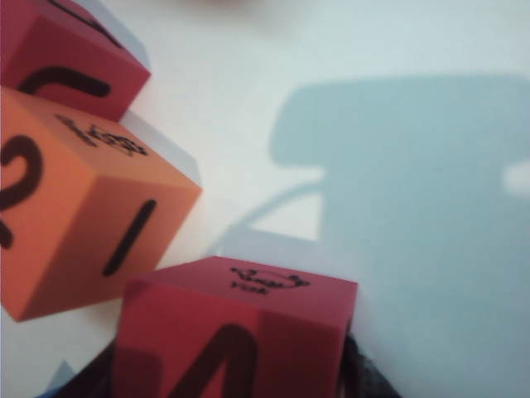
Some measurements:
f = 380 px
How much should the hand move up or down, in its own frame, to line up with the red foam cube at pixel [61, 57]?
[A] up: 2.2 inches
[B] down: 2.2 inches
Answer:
A
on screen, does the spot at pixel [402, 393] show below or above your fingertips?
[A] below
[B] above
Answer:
A
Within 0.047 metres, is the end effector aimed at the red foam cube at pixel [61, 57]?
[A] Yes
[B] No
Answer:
B
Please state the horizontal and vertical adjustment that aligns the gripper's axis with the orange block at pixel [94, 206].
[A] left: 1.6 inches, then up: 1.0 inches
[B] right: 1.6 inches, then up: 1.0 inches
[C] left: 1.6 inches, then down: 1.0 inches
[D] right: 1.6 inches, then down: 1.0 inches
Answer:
A
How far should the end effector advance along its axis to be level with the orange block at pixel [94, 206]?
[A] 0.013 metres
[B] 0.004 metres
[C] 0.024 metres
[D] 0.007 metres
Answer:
C
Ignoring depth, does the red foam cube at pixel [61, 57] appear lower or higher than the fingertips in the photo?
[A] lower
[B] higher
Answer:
B
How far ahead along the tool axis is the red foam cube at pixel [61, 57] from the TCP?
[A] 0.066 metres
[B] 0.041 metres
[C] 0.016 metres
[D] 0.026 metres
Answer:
A
